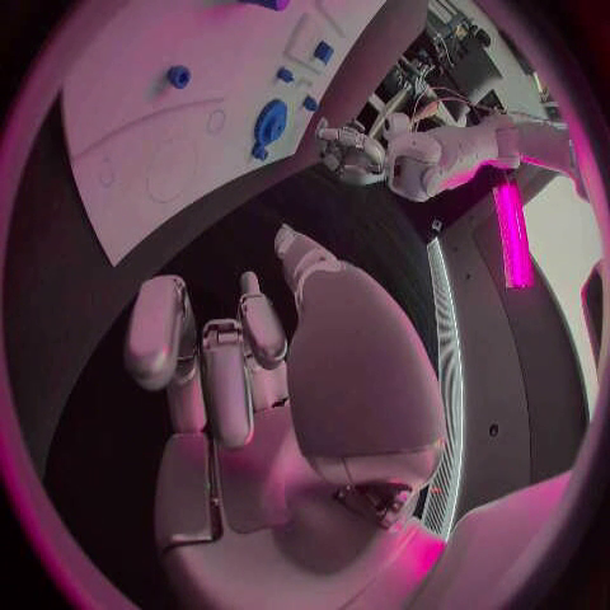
Guess how far point (428, 320) is from the lens. Round it. Answer: 139 cm
Guess how far point (421, 304) is from the lens. Round it. Answer: 138 cm
Guess how far point (256, 145) is from the lens. Round it. Answer: 21 cm
Guess how far point (189, 155) is from the lens. Round it. Answer: 13 cm
Guess how far point (437, 205) is from the lens. Round it. Answer: 184 cm
Guess how far point (294, 167) is from the lens. Round it. Answer: 41 cm
Guess how far point (225, 188) is from the lens. Round it. Answer: 24 cm
